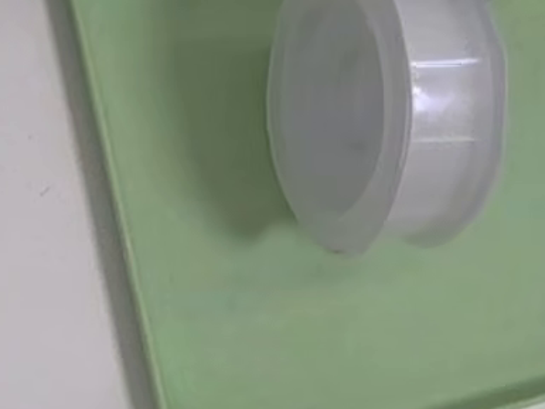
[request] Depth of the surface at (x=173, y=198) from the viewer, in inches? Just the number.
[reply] 13.4
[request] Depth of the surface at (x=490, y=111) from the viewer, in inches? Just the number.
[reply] 10.9
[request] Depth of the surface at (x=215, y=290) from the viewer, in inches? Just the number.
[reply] 13.4
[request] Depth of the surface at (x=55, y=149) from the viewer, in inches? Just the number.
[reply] 13.1
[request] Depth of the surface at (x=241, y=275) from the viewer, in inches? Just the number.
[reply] 13.5
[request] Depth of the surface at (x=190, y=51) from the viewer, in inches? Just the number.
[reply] 14.0
